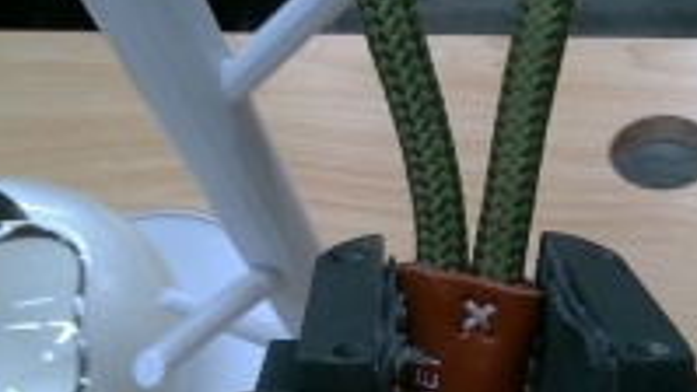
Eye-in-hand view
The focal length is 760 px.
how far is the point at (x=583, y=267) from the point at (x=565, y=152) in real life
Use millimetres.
Approximately 295 millimetres.
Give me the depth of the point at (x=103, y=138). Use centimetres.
I'd say 49.0 centimetres.
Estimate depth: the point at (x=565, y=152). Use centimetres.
Roughly 37.3 centimetres from the viewpoint.
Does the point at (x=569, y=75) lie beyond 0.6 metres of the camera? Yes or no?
no
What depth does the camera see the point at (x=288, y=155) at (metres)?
Somewhere near 0.432 metres.
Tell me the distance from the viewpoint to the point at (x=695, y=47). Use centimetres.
39.6 centimetres or so.
